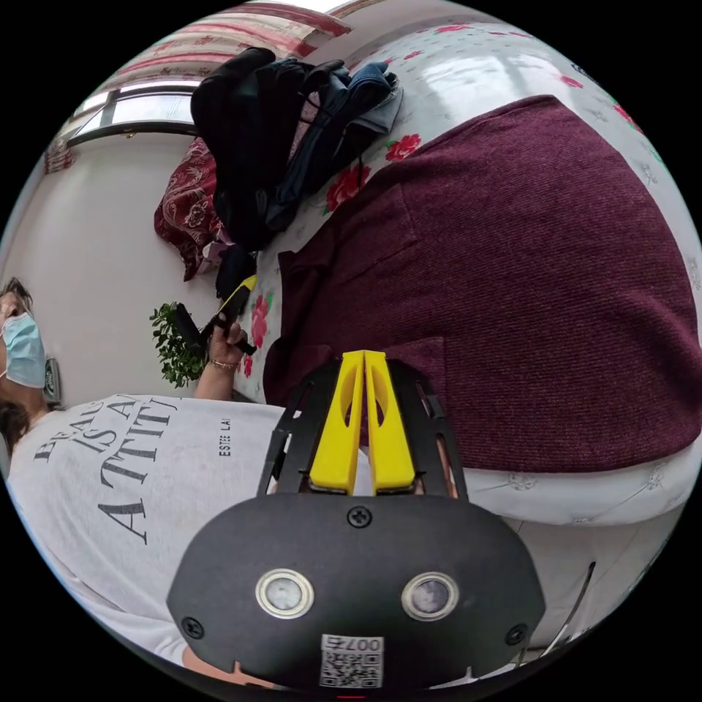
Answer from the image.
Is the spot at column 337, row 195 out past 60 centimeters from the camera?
no
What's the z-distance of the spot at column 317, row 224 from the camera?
around 44.9 centimeters
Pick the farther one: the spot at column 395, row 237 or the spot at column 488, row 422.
the spot at column 395, row 237
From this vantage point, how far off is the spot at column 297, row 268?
around 46.4 centimeters
